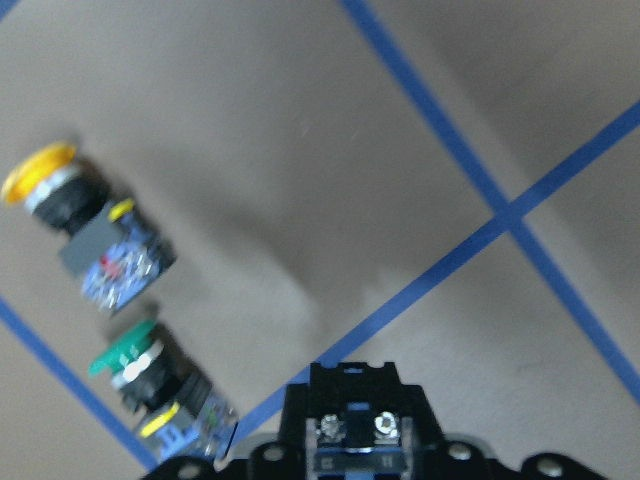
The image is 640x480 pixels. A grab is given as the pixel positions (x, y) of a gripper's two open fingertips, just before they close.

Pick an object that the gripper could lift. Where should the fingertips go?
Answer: [[94, 351], [250, 400]]

